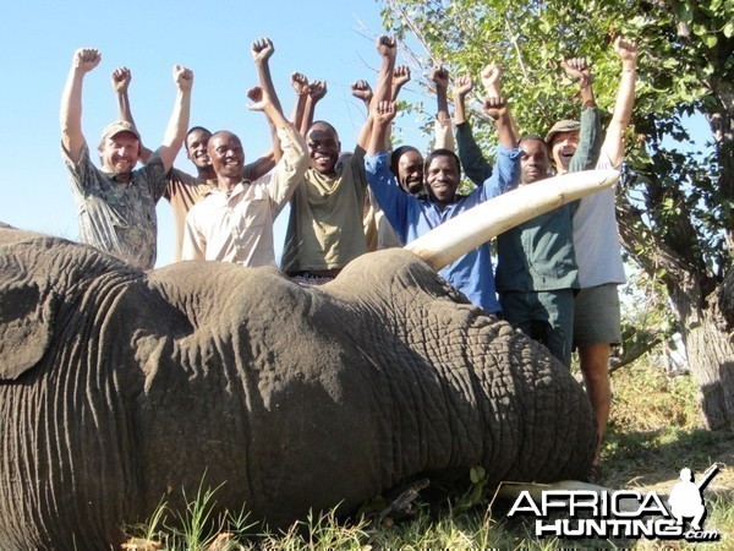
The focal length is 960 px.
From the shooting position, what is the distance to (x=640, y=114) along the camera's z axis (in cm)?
856

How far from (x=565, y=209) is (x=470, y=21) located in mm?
5481

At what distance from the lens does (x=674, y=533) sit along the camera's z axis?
13.1 ft

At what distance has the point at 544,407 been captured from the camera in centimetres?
450

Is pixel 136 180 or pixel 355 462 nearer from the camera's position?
pixel 355 462

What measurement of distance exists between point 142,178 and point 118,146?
0.25m

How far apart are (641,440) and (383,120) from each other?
359 centimetres

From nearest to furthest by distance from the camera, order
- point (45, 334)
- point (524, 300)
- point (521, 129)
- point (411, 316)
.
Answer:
1. point (45, 334)
2. point (411, 316)
3. point (524, 300)
4. point (521, 129)

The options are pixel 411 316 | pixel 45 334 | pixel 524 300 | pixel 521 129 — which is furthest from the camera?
pixel 521 129

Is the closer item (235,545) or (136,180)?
(235,545)

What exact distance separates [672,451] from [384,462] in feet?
13.0

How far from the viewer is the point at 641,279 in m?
10.5

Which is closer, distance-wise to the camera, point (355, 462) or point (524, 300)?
point (355, 462)

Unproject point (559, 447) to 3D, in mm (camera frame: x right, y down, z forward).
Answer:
(919, 820, 4574)

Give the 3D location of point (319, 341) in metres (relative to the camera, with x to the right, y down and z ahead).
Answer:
(-0.19, 0.27, 3.92)

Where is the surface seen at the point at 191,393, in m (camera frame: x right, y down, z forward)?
(-0.67, 0.45, 3.68)

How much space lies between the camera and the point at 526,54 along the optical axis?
9.58 m

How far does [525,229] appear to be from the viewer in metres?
5.99

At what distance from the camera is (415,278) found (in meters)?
4.71

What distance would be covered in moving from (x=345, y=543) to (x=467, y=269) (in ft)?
7.81

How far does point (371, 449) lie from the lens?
3.96m

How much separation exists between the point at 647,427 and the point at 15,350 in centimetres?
690

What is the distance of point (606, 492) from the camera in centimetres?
436
